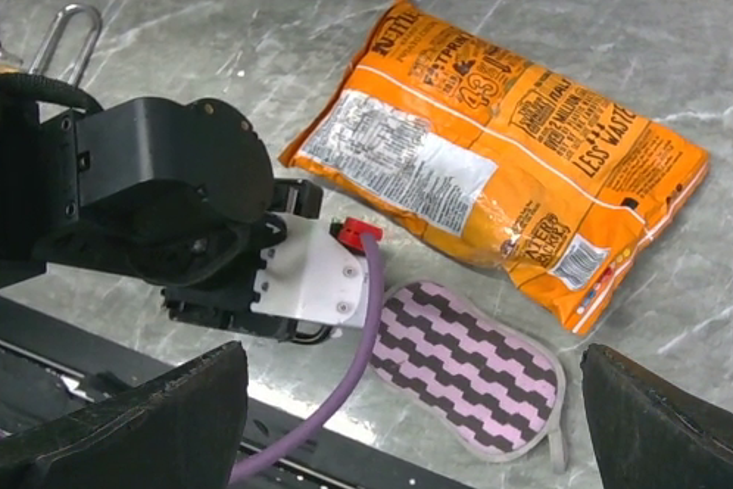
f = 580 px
Should you shift left or right to be lined up with the orange snack bag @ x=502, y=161? -> right
In the direction the gripper is pointing, how far off is the orange snack bag? Answer in centimeters. -> roughly 25.2 cm
